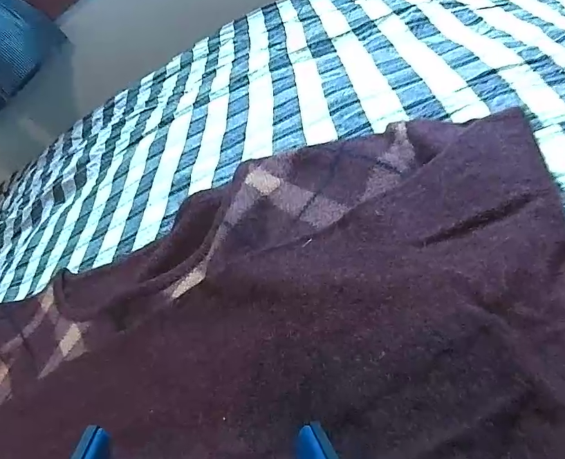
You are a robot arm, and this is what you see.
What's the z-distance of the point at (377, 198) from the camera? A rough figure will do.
About 18 cm.
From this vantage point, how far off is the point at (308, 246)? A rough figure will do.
About 18 cm.
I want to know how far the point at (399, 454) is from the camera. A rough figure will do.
About 10 cm.
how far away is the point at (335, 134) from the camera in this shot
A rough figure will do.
About 25 cm.
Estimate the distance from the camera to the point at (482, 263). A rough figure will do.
About 13 cm.
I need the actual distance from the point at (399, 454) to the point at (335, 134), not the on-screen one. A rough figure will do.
About 19 cm.
